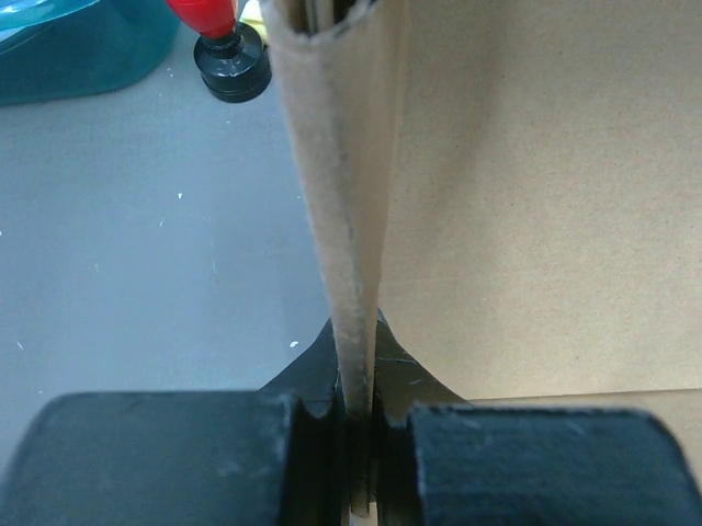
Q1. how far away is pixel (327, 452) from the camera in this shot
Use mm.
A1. 49

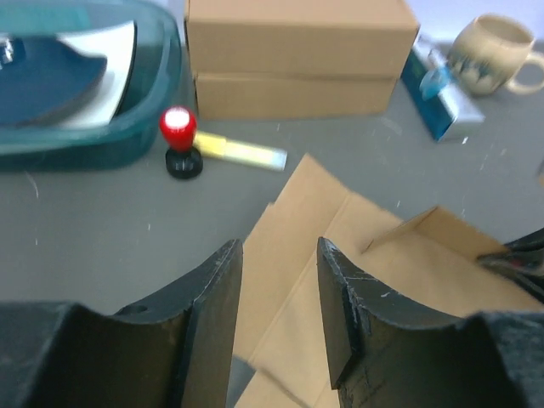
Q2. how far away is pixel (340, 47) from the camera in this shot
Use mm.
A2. 375

